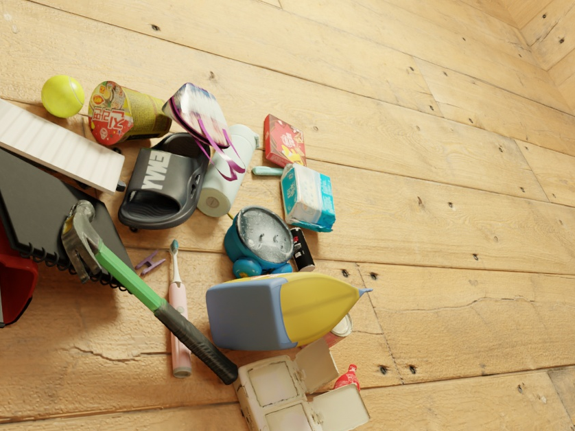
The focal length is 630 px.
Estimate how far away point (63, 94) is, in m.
0.954
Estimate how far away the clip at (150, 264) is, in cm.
94.4
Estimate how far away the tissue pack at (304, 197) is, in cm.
120.1
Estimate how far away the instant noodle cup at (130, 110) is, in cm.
104.0
